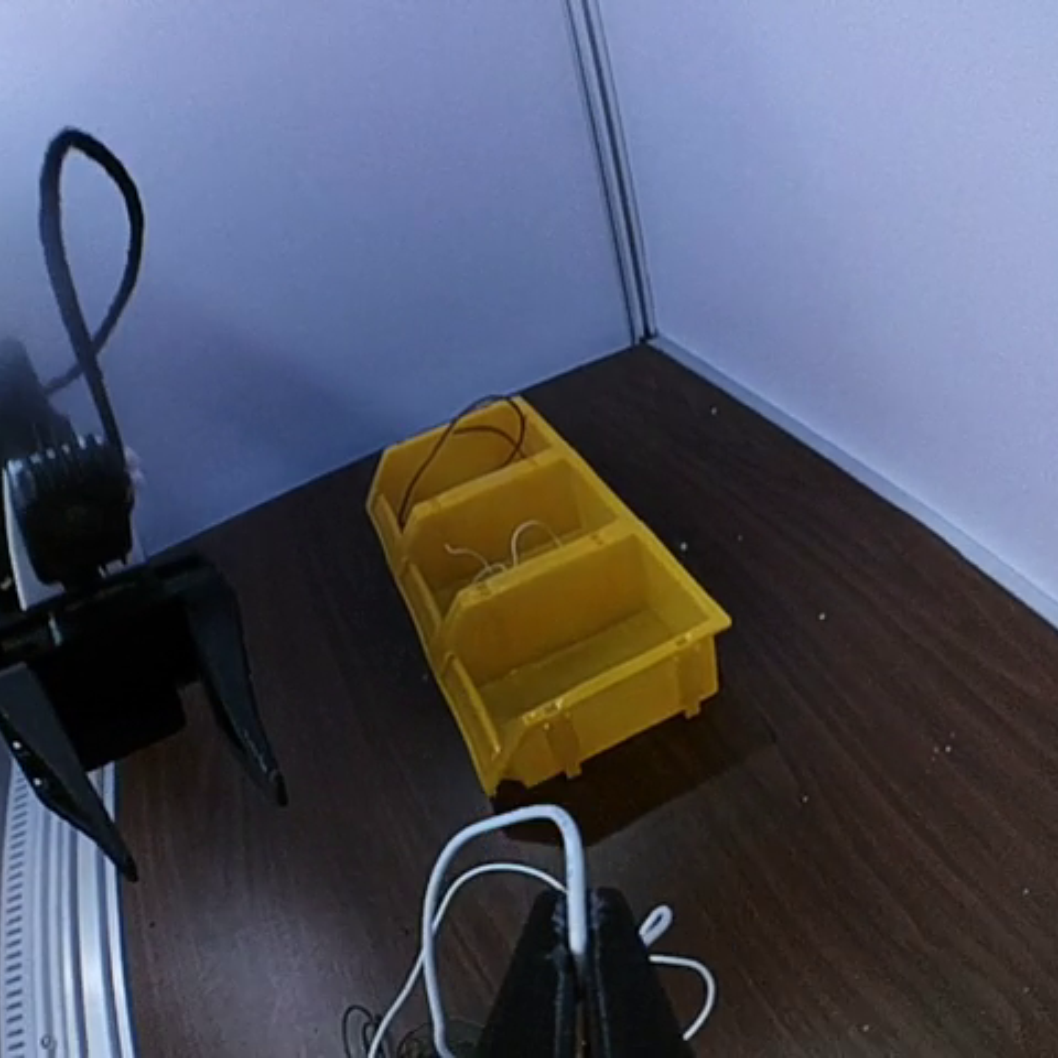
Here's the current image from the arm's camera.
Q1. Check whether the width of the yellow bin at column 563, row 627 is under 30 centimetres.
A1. Yes.

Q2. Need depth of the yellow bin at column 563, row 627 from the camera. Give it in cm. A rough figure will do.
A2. ~55 centimetres.

